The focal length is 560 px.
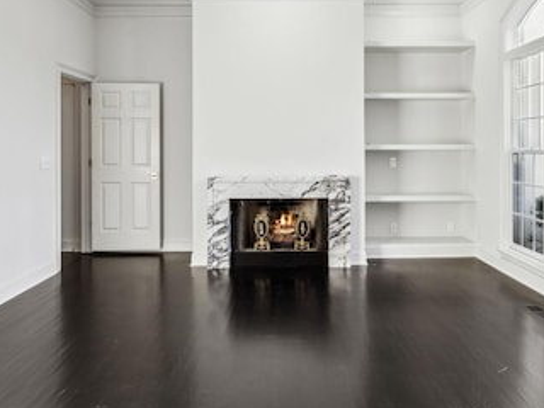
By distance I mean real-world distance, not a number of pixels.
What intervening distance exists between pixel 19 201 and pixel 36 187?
372mm

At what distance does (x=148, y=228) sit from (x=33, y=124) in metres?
2.04

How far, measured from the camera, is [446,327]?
409 centimetres

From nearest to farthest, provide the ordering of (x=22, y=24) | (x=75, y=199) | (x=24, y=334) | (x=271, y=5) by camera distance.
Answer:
(x=24, y=334) → (x=22, y=24) → (x=271, y=5) → (x=75, y=199)

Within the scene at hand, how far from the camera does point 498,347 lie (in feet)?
12.1

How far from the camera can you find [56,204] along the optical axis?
5.78 meters

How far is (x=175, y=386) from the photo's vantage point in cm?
311

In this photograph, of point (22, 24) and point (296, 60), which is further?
point (296, 60)

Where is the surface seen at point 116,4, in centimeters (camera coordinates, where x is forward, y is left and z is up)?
(658, 188, 242)

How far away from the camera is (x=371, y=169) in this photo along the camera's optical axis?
6752 mm

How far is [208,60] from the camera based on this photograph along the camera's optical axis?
5906 mm

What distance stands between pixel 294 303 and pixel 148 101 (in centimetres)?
325

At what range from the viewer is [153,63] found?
667cm

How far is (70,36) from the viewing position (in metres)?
5.94

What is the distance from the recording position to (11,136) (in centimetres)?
477

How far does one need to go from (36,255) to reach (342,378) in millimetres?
3414

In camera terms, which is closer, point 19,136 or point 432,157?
point 19,136

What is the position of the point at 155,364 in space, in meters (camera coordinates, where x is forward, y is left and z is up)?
(3.43, 0.69, -0.94)

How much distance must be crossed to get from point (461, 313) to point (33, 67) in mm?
4314

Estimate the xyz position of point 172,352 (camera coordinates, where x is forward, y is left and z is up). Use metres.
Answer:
(3.62, 0.62, -0.92)

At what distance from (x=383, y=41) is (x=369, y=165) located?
1.53 metres

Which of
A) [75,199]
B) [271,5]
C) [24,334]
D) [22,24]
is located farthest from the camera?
[75,199]
